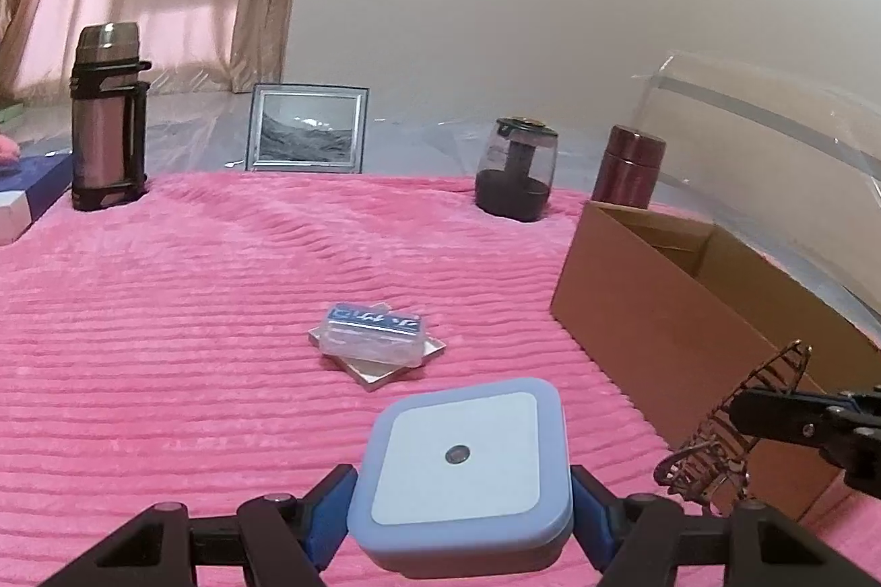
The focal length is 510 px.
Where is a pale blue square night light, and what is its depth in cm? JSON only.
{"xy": [465, 474], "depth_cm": 13.0}
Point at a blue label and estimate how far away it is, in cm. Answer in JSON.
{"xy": [370, 317], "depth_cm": 40.4}
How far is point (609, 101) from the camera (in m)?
1.562
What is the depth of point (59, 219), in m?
0.535
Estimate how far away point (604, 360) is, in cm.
45.4
